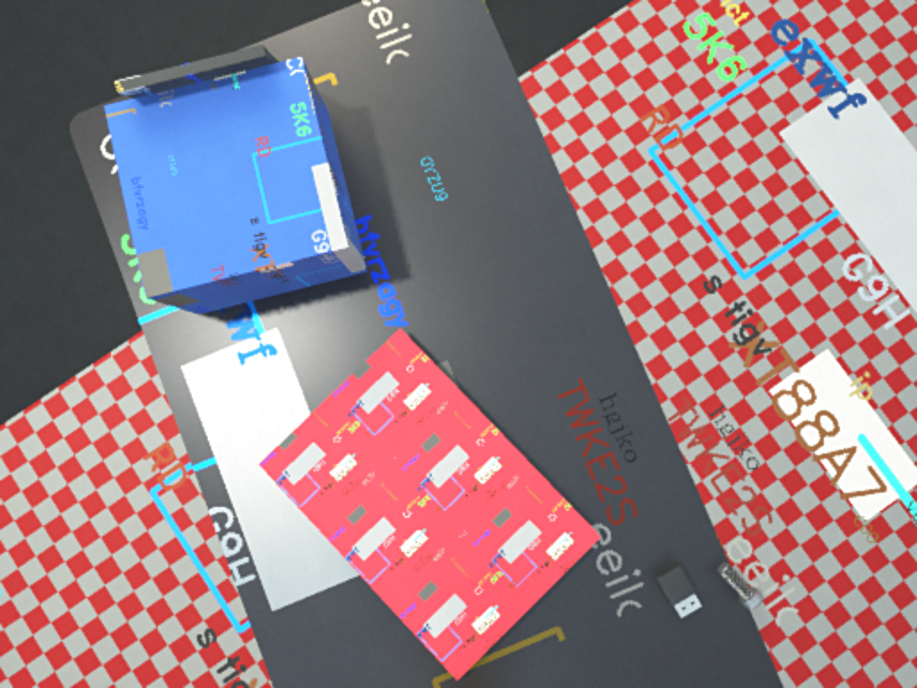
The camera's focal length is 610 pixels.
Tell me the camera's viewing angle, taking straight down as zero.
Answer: Roughly 5°.
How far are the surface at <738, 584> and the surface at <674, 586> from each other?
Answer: Roughly 1.5 in.
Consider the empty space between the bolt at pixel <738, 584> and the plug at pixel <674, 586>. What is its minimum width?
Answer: Roughly 0.7 in.
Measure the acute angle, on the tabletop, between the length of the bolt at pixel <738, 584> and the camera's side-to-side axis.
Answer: Roughly 48°.
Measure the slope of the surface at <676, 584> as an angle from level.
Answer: Roughly 0°.
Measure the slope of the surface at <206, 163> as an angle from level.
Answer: Roughly 0°.
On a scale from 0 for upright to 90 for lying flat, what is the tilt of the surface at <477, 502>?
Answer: Roughly 90°.
